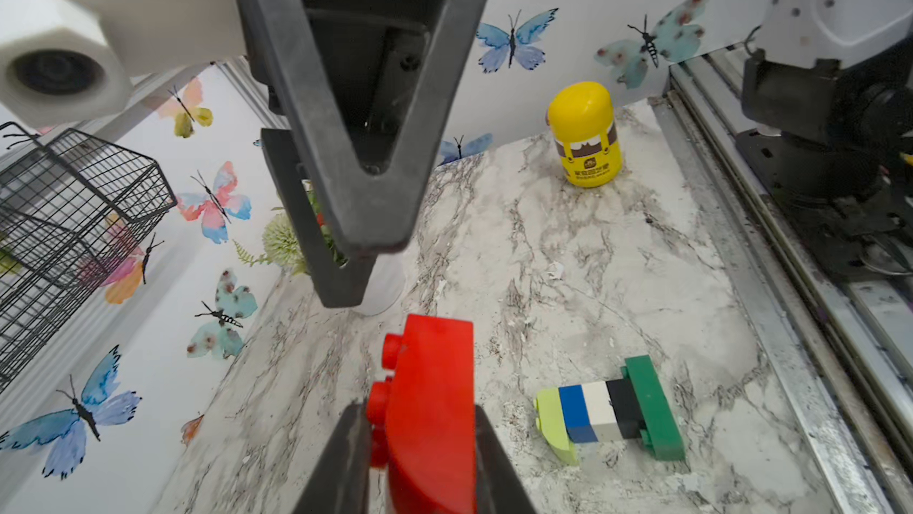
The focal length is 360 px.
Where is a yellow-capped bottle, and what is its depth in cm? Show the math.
Location: (580, 115)
Edges: (573, 85), (597, 185)
Size in the image = √((597 - 573)² + (185 - 85)²) = 103 px
True size ≈ 12.9 cm
Distance = focal length × true size / size in the image = 360 × 12.9 / 103 = 45.1 cm
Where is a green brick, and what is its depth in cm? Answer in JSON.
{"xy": [663, 442], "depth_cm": 26.3}
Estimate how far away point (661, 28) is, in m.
0.574
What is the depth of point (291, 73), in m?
0.064
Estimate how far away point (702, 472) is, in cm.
26.6
